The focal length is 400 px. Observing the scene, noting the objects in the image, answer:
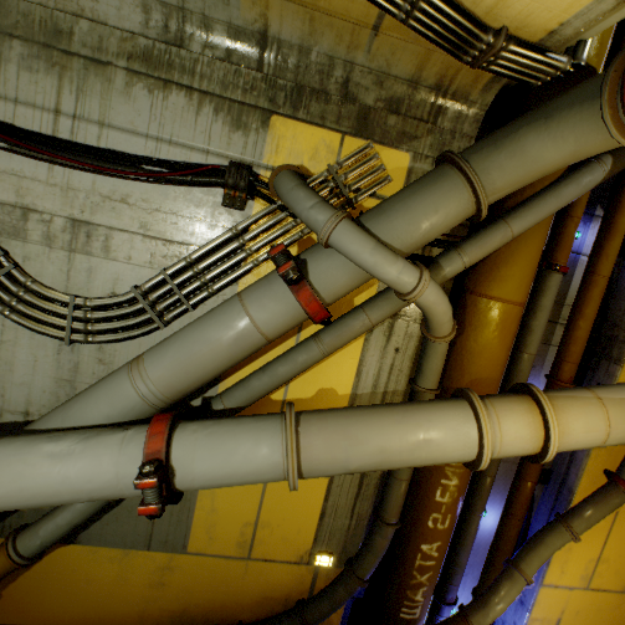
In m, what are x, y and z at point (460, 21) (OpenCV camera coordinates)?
(0.94, -1.85, 2.43)

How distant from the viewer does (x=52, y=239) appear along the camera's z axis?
362cm

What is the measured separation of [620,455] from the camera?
4484mm

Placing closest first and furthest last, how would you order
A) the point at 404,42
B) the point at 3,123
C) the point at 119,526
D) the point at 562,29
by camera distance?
the point at 562,29, the point at 404,42, the point at 3,123, the point at 119,526

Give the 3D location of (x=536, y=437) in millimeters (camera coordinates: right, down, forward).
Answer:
(1733, 965, 2954)

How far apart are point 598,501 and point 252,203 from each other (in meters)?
4.84

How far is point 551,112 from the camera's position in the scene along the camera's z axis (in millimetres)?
2656

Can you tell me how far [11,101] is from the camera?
3.38m

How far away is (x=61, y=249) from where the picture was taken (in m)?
3.64

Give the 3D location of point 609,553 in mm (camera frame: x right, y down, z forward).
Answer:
(3762, 3041, 4784)

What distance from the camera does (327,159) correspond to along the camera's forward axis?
3592mm

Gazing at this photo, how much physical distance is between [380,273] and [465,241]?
1094 millimetres

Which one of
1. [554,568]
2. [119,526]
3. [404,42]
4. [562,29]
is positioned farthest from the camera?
[554,568]

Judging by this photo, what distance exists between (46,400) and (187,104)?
2.98 m

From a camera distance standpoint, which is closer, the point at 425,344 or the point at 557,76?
the point at 557,76

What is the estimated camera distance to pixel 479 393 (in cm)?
389

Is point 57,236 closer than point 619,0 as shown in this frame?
No

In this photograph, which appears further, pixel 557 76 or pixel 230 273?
pixel 230 273

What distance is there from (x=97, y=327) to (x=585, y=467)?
5.47m

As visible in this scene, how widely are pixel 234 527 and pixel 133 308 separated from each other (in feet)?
8.30

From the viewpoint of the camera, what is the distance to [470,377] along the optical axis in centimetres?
388

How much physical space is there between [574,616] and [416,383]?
13.6 ft

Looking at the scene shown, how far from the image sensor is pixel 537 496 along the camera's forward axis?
506cm
